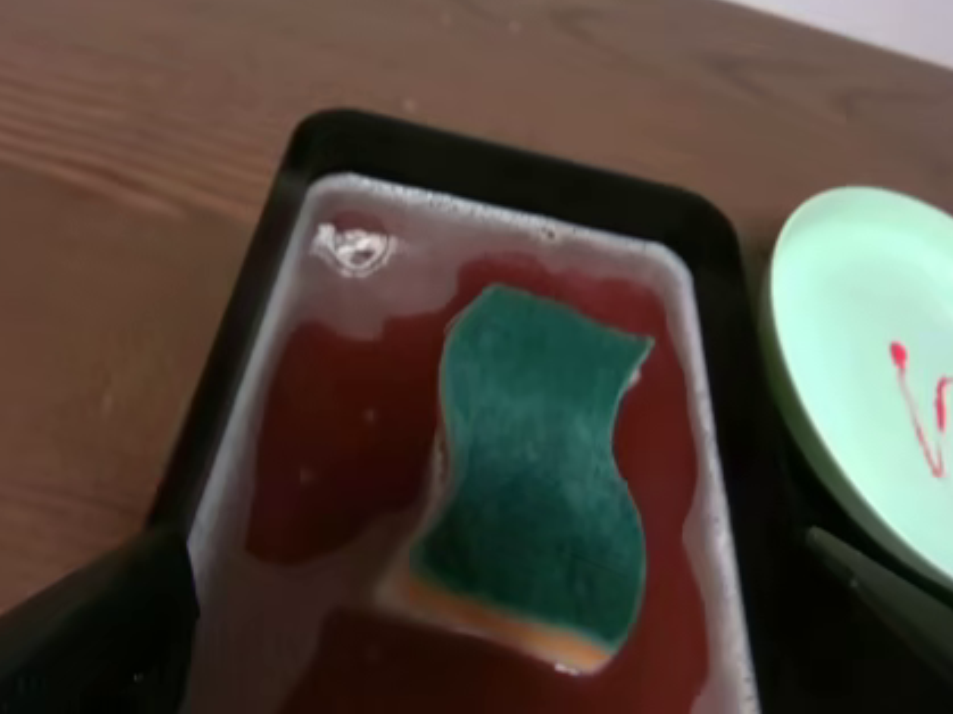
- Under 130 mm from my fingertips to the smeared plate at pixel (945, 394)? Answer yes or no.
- No.
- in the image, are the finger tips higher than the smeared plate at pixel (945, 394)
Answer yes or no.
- No.
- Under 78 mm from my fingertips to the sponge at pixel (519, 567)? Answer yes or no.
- No.
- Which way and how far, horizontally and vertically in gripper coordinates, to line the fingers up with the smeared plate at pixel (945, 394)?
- Right 196 mm; down 100 mm.
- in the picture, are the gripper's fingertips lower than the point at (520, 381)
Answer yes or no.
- Yes.
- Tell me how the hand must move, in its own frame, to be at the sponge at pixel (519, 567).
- Right 10 mm; down 90 mm; forward 88 mm.
